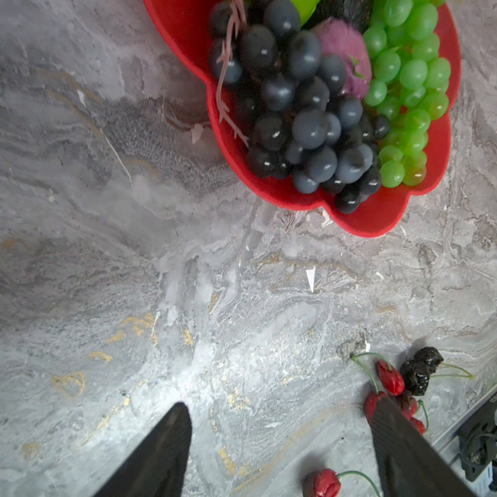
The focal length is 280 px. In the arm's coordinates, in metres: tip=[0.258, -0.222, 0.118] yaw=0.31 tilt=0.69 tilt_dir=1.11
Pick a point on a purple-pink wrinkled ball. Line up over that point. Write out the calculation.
Purple-pink wrinkled ball: pixel (340, 38)
Going straight down, the gripper lands at: (197, 340)
Gap right in the image ≈ 0.073 m
Gap up in the image ≈ 0.177 m
Image right, in the arm's axes = (cos(yaw), sin(yaw)) = (cos(0.31), sin(0.31)) = (0.952, 0.305)
Image up, in the arm's axes = (-sin(yaw), cos(yaw)) = (-0.305, 0.952)
Move = gap right × image right + gap up × image up = 0.073 × (0.952, 0.305) + 0.177 × (-0.305, 0.952) = (0.016, 0.191) m
Target = tip + move = (0.258, -0.222) + (0.016, 0.191) = (0.274, -0.031) m
Distance to move = √(0.016² + 0.191²) = 0.192 m
Lined up before moving (within 0.02 m)? 0.192 ≥ 0.02, so no
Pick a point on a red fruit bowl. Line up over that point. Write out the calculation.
Red fruit bowl: pixel (179, 18)
Going straight down, the gripper lands at: (197, 340)
Gap right in the image ≈ -0.018 m
Gap up in the image ≈ 0.172 m
Image right, in the arm's axes = (cos(yaw), sin(yaw)) = (cos(0.31), sin(0.31)) = (0.952, 0.305)
Image up, in the arm's axes = (-sin(yaw), cos(yaw)) = (-0.305, 0.952)
Move = gap right × image right + gap up × image up = -0.018 × (0.952, 0.305) + 0.172 × (-0.305, 0.952) = (-0.070, 0.158) m
Target = tip + move = (0.258, -0.222) + (-0.070, 0.158) = (0.188, -0.064) m
Distance to move = √((-0.070)² + 0.158²) = 0.173 m
Lined up before moving (within 0.02 m)? 0.173 ≥ 0.02, so no
